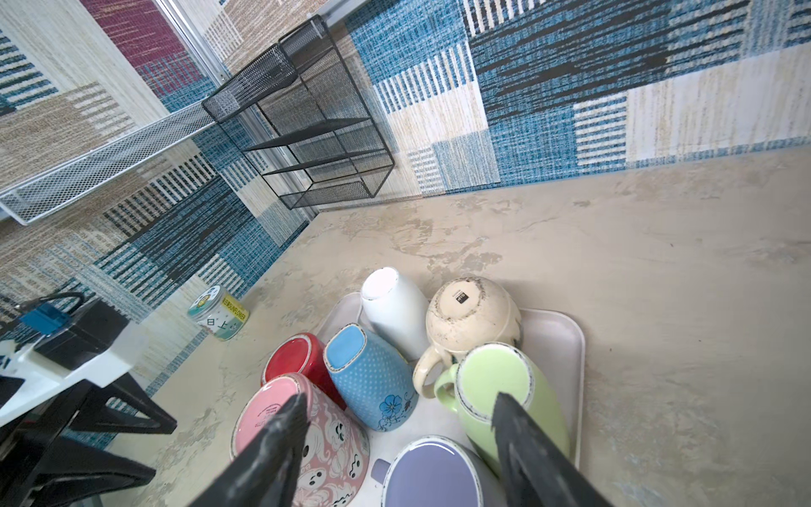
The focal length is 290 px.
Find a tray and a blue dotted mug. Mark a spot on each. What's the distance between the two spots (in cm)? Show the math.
Tray: at (553, 347), depth ≈ 31.2 cm
Blue dotted mug: at (370, 372), depth ≈ 29.1 cm
Difference across the image ≈ 20.0 cm
Depth difference = 31.2 - 29.1 = 2.1 cm
Distance = sqrt(difference across the image^2 + depth difference^2) = sqrt(20.0^2 + 2.1^2) = 20.1 cm
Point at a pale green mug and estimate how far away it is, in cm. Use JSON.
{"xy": [496, 368], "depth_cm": 21.7}
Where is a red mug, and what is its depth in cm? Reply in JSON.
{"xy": [297, 356], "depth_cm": 35.6}
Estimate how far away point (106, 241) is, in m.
0.61
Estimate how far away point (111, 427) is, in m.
0.24
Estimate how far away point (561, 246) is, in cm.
40.8
